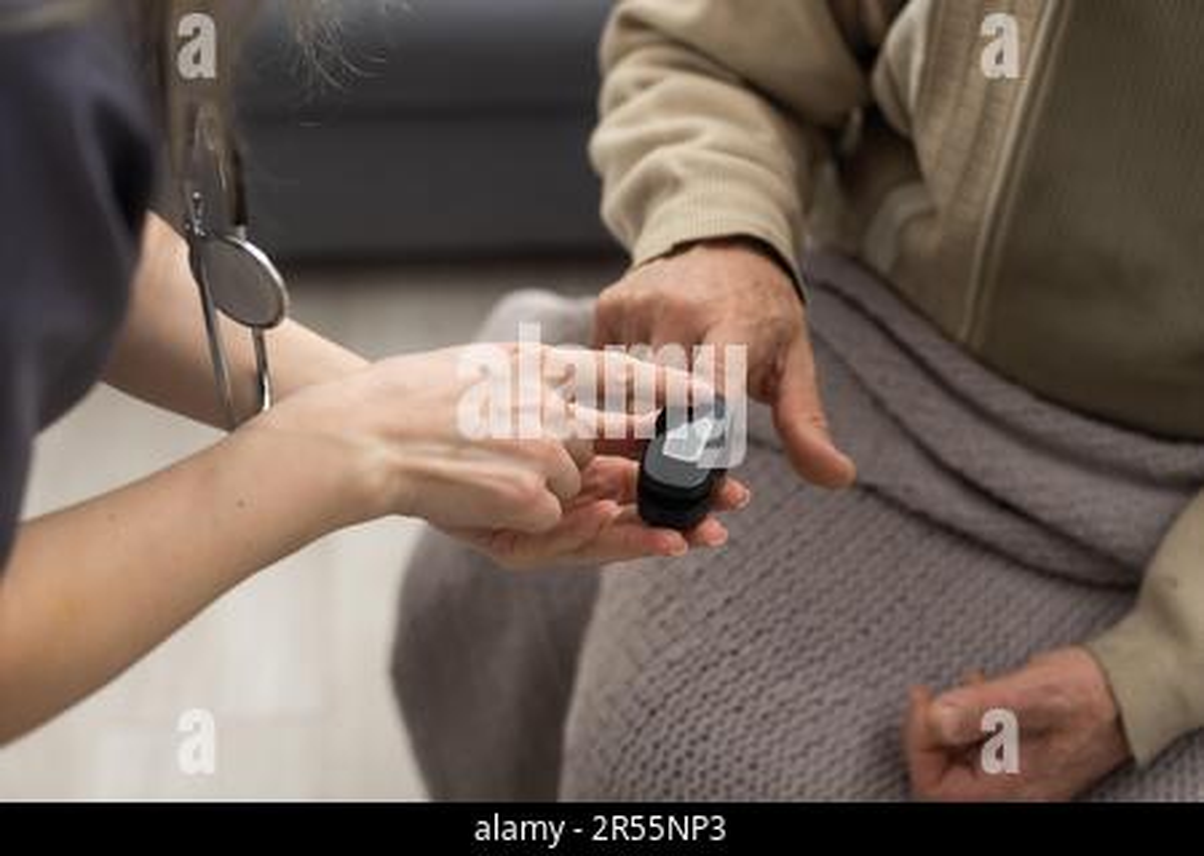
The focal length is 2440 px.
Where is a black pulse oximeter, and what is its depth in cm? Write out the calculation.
Pixel: (683, 466)
Edge pixels: (659, 525), (715, 399)
Size in pixels = √((715 − 659)² + (525 − 399)²) = 138 px
Physical size ≈ 6.1 cm
Depth = focal length × physical size ÷ size in pixels = 2440 × 6.1 ÷ 138 = 107.9 cm
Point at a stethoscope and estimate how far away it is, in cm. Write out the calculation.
Pixel: (228, 255)
Edge pixels: (202, 100), (255, 415)
Size in pixels = √((255 − 202)² + (415 − 100)²) = 319 px
Physical size ≈ 13.0 cm
Depth = focal length × physical size ÷ size in pixels = 2440 × 13.0 ÷ 319 = 99.4 cm
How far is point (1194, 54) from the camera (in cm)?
114.6
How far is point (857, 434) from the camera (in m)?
1.280
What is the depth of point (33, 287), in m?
0.875
